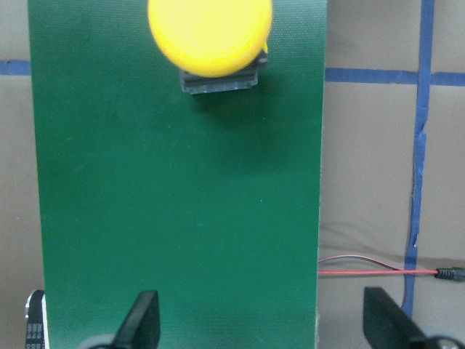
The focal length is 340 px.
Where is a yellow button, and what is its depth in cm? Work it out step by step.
Pixel: (211, 38)
Edge pixels: (155, 38), (267, 38)
Size in the image = 267 - 155 = 112 px
Real size ~ 3.7 cm
Distance = focal length * real size / size in the image = 340 * 3.7 / 112 = 11.2 cm
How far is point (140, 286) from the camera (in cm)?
18.4
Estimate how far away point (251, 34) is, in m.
0.11
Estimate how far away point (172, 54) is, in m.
0.11
